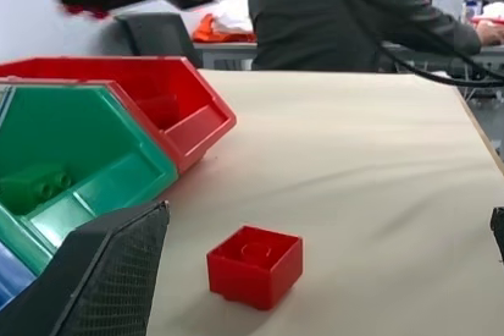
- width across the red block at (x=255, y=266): 43 mm
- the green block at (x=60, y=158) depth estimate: 291 mm
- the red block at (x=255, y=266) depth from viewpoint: 205 mm
